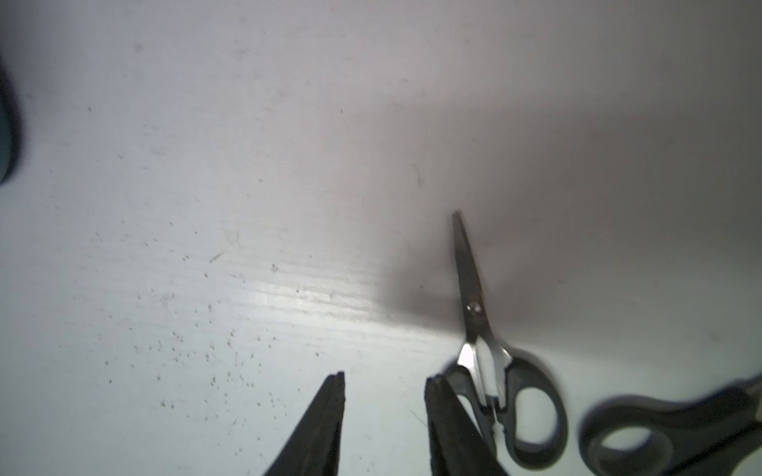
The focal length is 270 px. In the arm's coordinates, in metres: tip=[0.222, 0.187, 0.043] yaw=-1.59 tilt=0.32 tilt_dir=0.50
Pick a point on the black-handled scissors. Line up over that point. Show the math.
Black-handled scissors: at (520, 374)
Going straight down, the gripper lands at: (393, 337)
Error right in the image ≈ 0.057 m
Error up in the image ≈ -0.010 m
Image right, in the arm's axes = (cos(yaw), sin(yaw)) = (cos(-1.59), sin(-1.59)) = (-0.019, -1.000)
Image up, in the arm's axes = (-sin(yaw), cos(yaw)) = (1.000, -0.019)
Move = error right × image right + error up × image up = 0.057 × (-0.019, -1.000) + (-0.010) × (1.000, -0.019) = (-0.011, -0.057) m
Goal = tip + move = (0.222, 0.187) + (-0.011, -0.057) = (0.211, 0.130) m
Distance to move = √((-0.011)² + (-0.057)²) = 0.058 m
Lined up already (within 0.02 m)? 0.058 ≥ 0.02, so no
